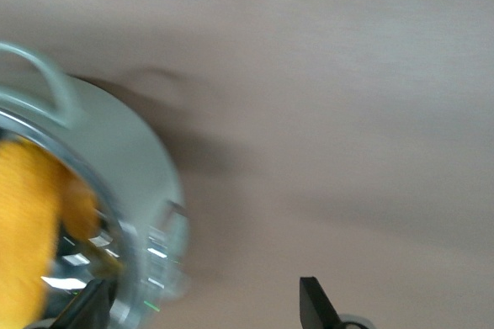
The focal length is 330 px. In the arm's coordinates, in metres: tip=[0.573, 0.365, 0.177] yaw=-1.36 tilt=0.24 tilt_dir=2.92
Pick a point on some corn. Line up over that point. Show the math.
Corn: pixel (23, 187)
Where the gripper would land: (231, 164)
Gap right in the picture ≈ -0.140 m
Gap up in the picture ≈ 0.021 m, after correcting for the viewing angle (in raw pixels, the point is below the landing spot)
Picture right, in the arm's axes = (cos(yaw), sin(yaw)) = (cos(-1.36), sin(-1.36)) = (0.209, -0.978)
Picture up, in the arm's axes = (-sin(yaw), cos(yaw)) = (0.978, 0.209)
Move = gap right × picture right + gap up × picture up = -0.140 × (0.209, -0.978) + 0.021 × (0.978, 0.209) = (-0.009, 0.141) m
New position = tip + move = (0.573, 0.365) + (-0.009, 0.141) = (0.564, 0.506) m
Length of the move = √((-0.009)² + 0.141²) = 0.141 m
Already lined up (within 0.02 m)? 0.141 ≥ 0.02, so no
